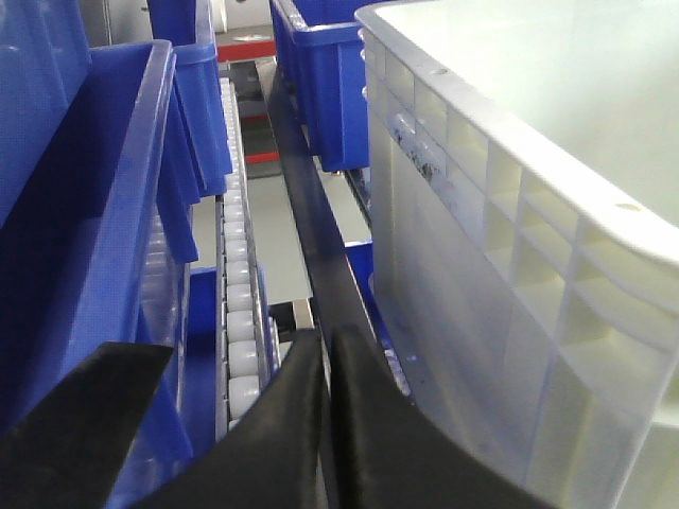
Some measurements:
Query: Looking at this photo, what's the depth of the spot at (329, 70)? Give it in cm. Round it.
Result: Roughly 57 cm from the viewpoint.
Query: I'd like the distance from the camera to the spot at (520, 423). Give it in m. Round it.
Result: 0.22 m.
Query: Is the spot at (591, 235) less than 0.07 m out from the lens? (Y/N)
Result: N
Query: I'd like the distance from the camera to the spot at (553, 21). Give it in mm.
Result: About 354 mm.
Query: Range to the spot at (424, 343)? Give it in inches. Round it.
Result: About 14 in.
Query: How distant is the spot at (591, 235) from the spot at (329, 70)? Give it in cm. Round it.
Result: The distance is about 48 cm.
